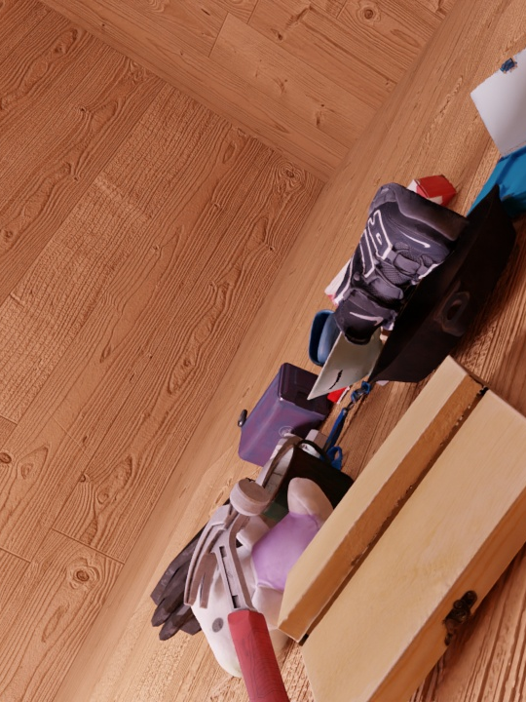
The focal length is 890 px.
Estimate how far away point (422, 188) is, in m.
1.35
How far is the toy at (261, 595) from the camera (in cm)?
90.2
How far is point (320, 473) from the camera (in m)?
0.96
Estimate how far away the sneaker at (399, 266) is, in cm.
94.7
